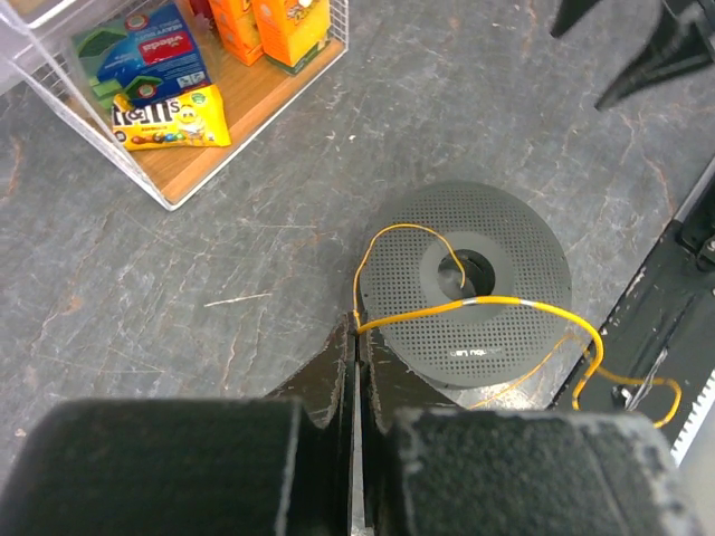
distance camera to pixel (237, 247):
473 millimeters.
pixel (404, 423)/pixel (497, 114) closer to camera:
Pixel (404, 423).
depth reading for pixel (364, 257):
409 millimeters.
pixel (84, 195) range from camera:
482 millimeters.
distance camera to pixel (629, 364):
454 millimeters.
